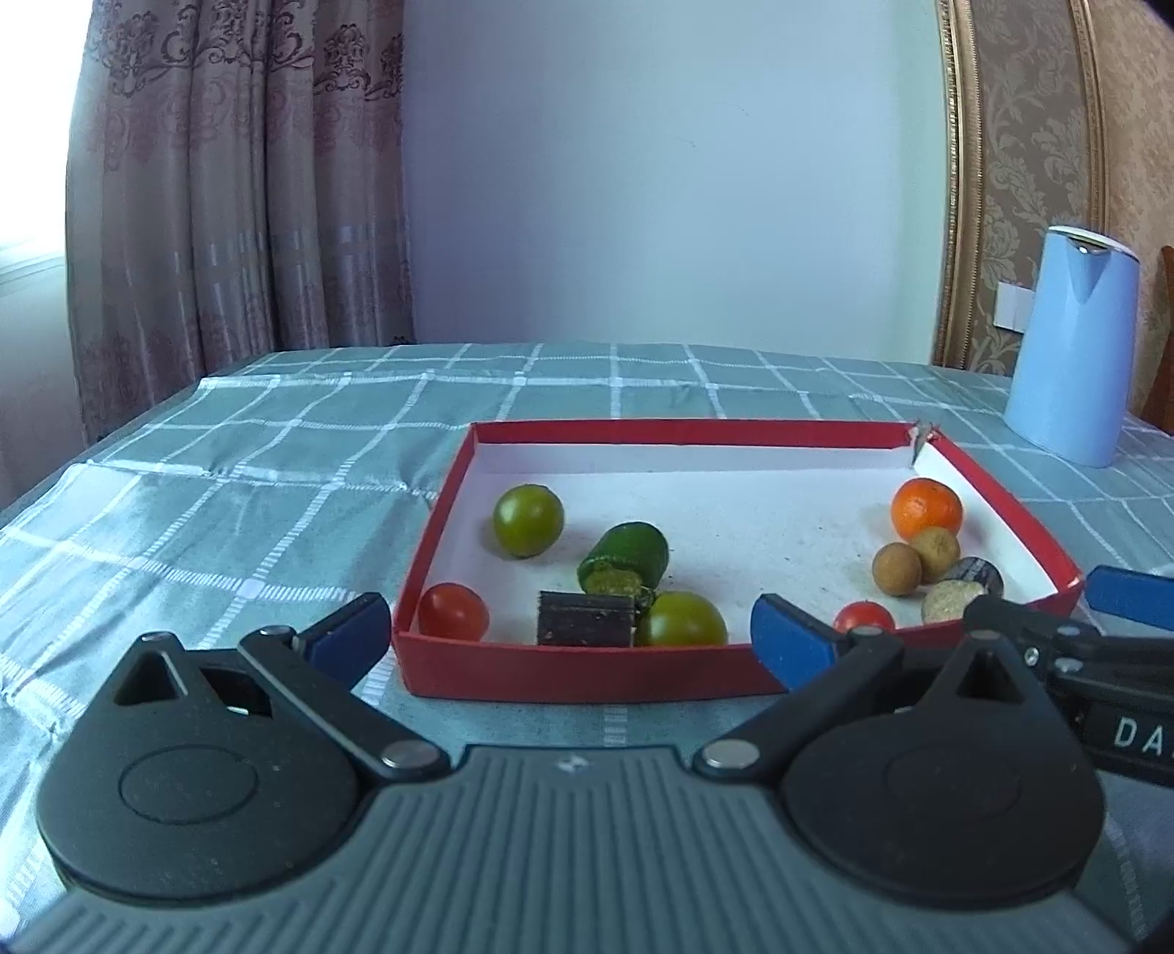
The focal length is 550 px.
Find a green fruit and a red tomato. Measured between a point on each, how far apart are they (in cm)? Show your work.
Green fruit: at (527, 521), depth ≈ 25.2 cm
Red tomato: at (453, 611), depth ≈ 19.6 cm
Difference across the image ≈ 3.7 cm
Depth difference = 25.2 - 19.6 = 5.6 cm
Total distance = √(difference across the image² + depth difference²) = √(3.7² + 5.6²) = 6.7 cm
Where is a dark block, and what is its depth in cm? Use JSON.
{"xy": [585, 630], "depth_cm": 17.6}
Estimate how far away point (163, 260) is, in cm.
66.4
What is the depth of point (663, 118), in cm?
96.2
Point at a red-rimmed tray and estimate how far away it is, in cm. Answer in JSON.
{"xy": [573, 671], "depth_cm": 17.1}
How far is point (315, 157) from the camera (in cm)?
95.8
